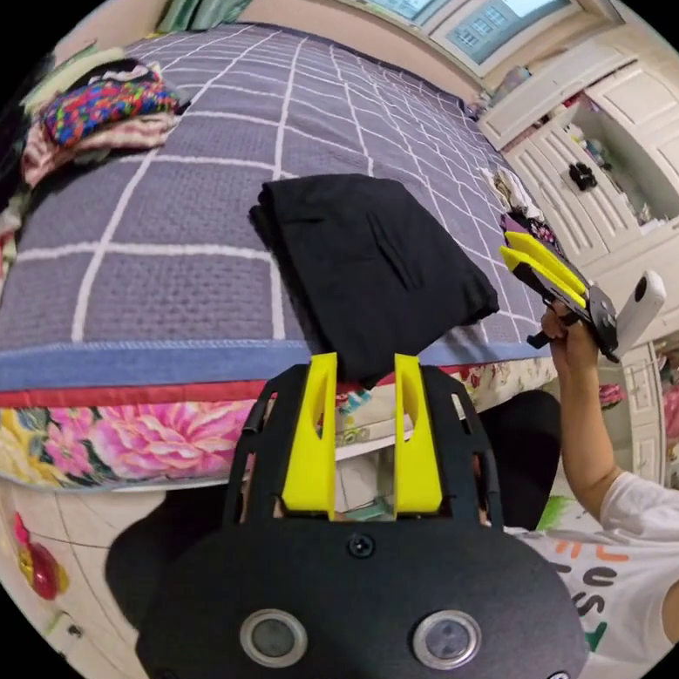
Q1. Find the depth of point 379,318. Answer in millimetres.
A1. 312 mm.

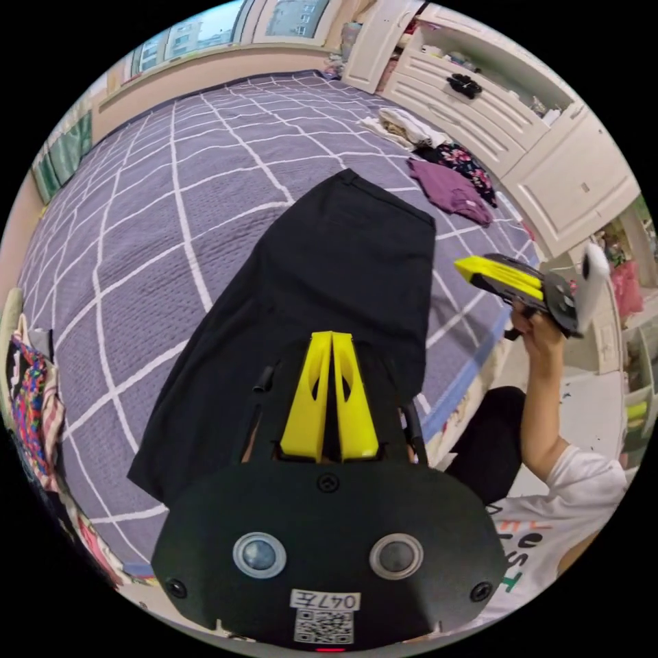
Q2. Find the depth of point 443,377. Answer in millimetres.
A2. 312 mm.

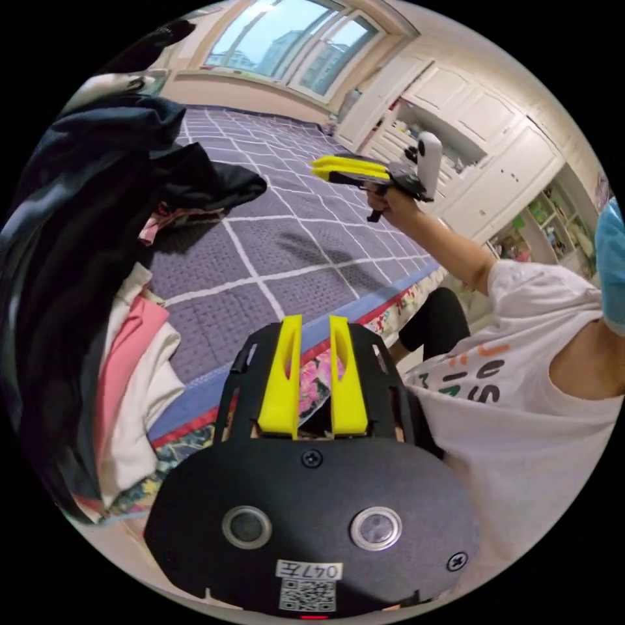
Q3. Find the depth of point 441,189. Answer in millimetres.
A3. 1260 mm.

